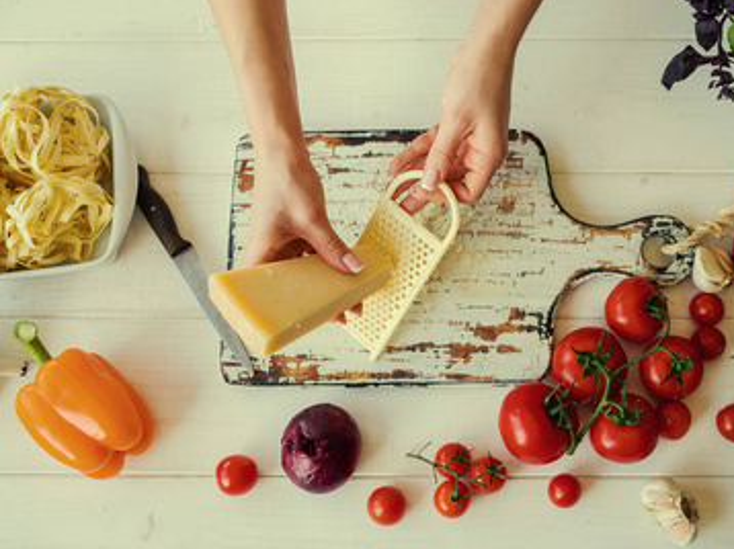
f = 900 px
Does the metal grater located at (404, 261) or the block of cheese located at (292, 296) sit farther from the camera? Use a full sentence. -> In this photo, of the metal grater located at (404, 261) and the block of cheese located at (292, 296), the more distant one is the metal grater.
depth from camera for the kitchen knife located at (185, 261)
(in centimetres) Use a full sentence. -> As far as I can tell, the kitchen knife located at (185, 261) is 74.4 centimetres from the camera.
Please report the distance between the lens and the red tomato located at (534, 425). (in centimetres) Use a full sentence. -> The camera is separated from the red tomato located at (534, 425) by 68.7 centimetres.
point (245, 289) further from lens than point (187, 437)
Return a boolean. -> false
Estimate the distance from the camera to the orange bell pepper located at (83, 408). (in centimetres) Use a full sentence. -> The picture puts the orange bell pepper located at (83, 408) at a depth of 69.8 centimetres.
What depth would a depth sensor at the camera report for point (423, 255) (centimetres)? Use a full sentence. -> The estimated depth of point (423, 255) from the camera is 71.2 centimetres.
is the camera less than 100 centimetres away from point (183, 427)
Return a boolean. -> true
